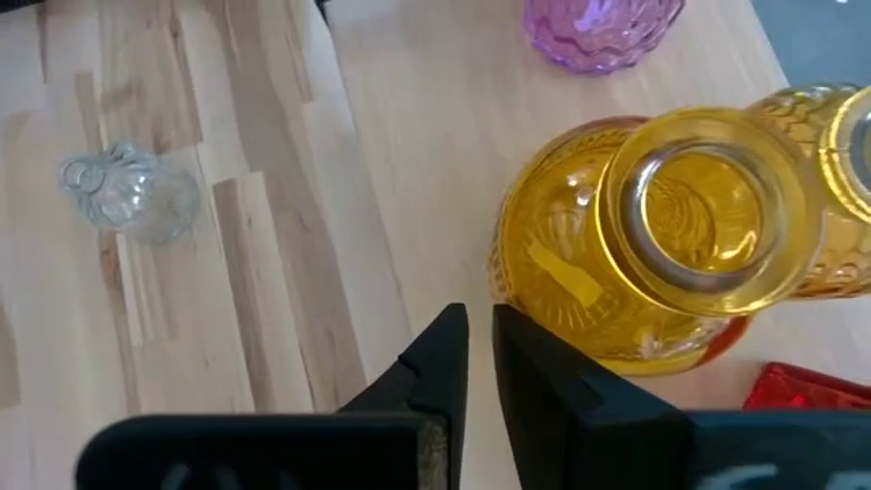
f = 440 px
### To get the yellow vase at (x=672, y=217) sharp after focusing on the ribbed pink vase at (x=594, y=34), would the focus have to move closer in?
Yes

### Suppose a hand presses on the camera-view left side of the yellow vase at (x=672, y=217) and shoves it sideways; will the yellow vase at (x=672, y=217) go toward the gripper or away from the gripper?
Away from the gripper

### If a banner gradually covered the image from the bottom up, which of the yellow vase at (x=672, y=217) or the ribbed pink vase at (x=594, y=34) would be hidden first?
The yellow vase

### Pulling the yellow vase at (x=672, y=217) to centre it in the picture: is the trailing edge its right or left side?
Right

